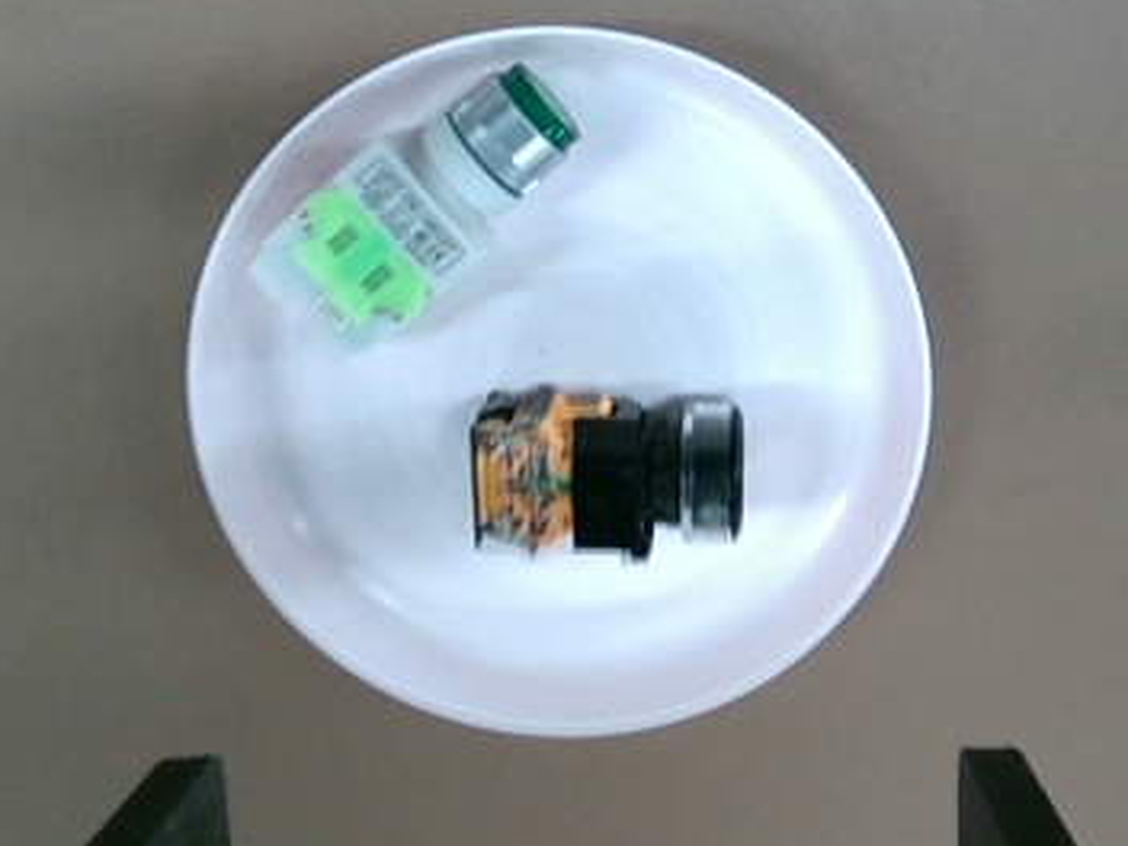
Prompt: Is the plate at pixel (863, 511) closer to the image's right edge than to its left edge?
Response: yes

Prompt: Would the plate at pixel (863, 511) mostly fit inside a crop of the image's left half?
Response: no

